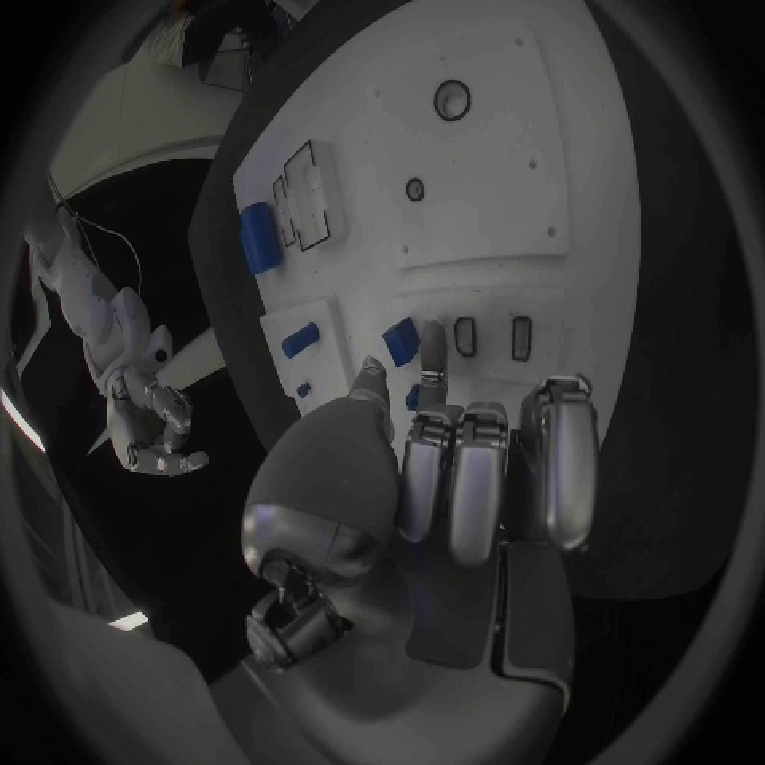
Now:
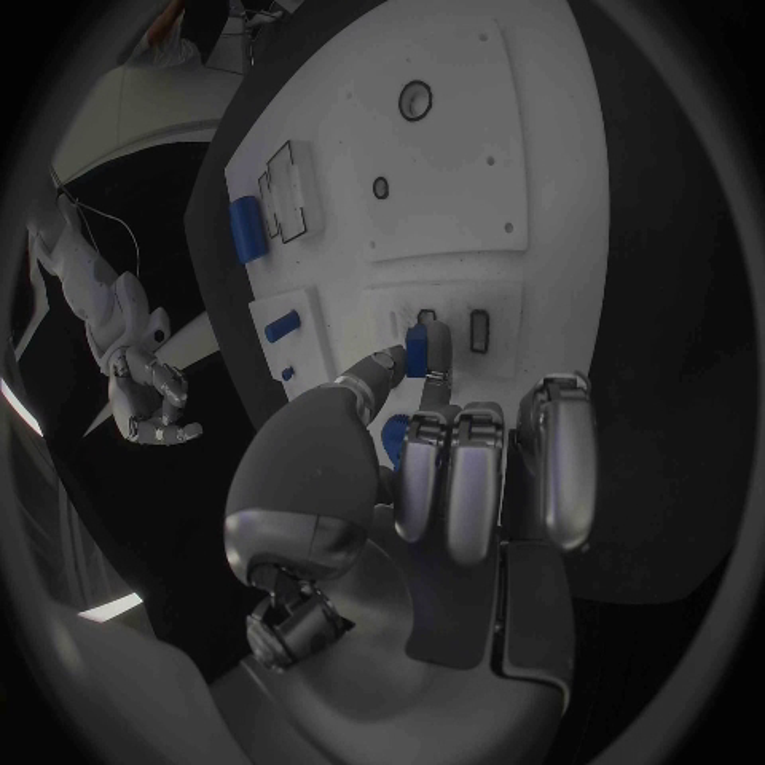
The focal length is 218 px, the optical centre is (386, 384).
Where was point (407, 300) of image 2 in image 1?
[443, 308]
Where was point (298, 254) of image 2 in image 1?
[317, 262]
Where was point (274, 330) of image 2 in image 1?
[292, 345]
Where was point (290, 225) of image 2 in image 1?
[309, 232]
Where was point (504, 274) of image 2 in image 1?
[544, 280]
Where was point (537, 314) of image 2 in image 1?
[577, 319]
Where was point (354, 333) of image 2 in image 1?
[380, 346]
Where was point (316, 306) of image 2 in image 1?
[337, 318]
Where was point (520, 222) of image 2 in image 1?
[562, 226]
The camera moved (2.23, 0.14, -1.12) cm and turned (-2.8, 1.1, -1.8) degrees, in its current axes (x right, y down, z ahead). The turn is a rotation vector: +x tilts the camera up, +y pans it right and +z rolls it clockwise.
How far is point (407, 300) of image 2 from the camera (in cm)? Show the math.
Match in image 1: (443, 308)
Lens distortion: too large to triangulate
Estimated depth ≈ 14.9 cm
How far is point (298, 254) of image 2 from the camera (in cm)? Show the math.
Match in image 1: (317, 262)
Lens distortion: too large to triangulate
Estimated depth ≈ 19.8 cm
